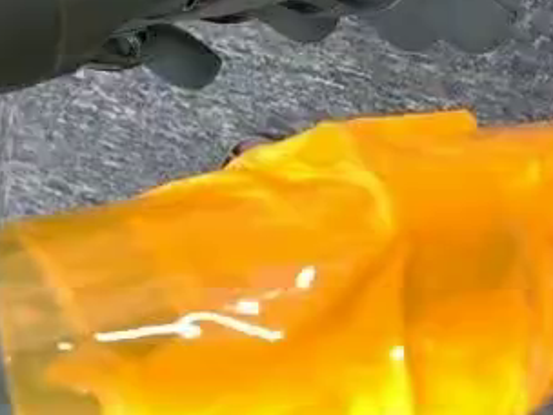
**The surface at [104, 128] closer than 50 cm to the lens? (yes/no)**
No.

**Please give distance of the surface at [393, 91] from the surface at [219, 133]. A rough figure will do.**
15 cm.

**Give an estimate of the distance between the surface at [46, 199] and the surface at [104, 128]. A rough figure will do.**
9 cm.

